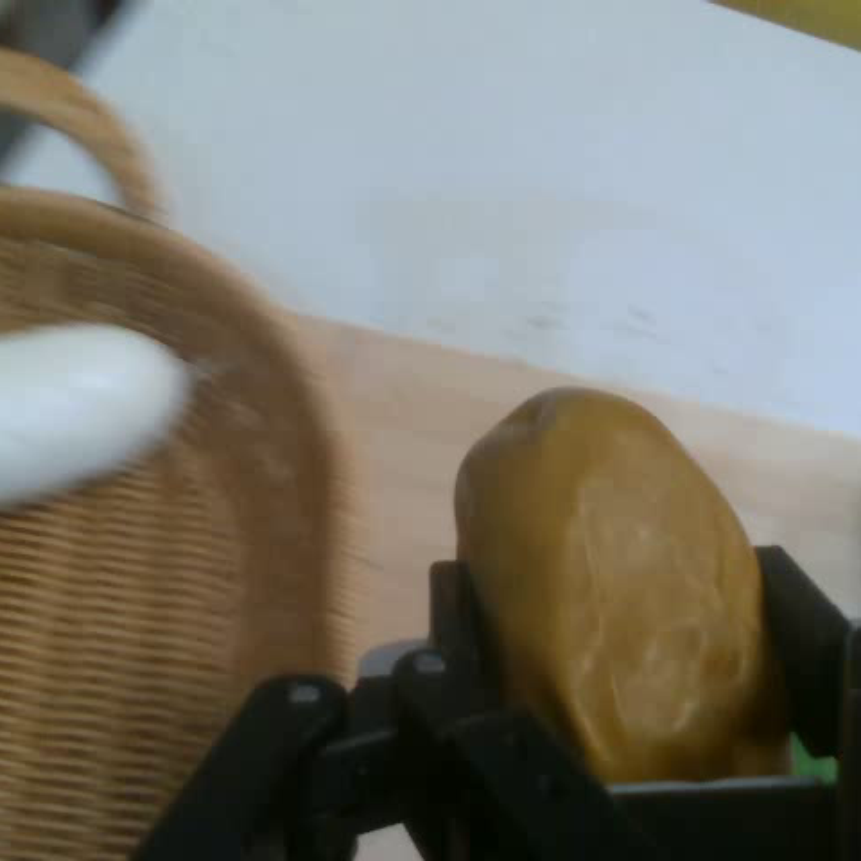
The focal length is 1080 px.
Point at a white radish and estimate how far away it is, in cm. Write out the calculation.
Location: (2, 415)
Edge pixels: (2, 335), (28, 501)
Size in the image = sqrt((28 - 2)^2 + (501 - 335)^2) = 168 px
Actual size ≈ 6.1 cm
Distance = focal length * actual size / size in the image = 1080 * 6.1 / 168 = 39.2 cm
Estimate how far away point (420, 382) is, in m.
0.462
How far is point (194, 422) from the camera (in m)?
0.424
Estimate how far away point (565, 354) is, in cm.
47.9
